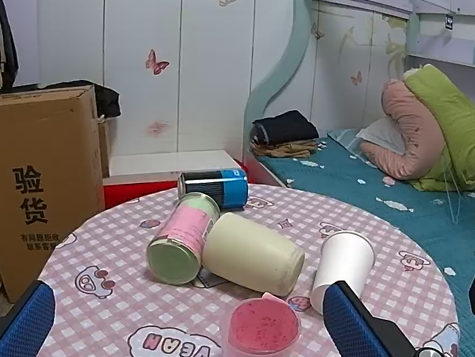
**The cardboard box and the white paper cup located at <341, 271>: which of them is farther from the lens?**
the cardboard box

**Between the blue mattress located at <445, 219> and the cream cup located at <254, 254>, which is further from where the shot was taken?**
the blue mattress

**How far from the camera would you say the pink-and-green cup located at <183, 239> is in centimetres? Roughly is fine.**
around 40 centimetres

